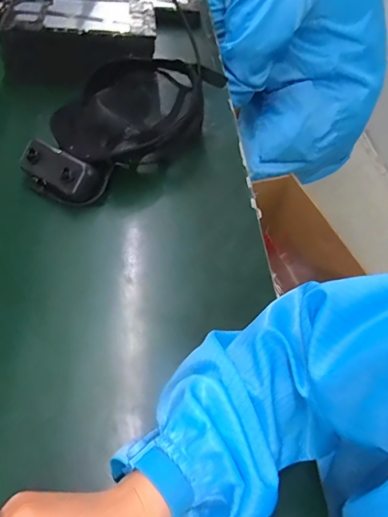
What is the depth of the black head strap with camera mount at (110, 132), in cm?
55.2
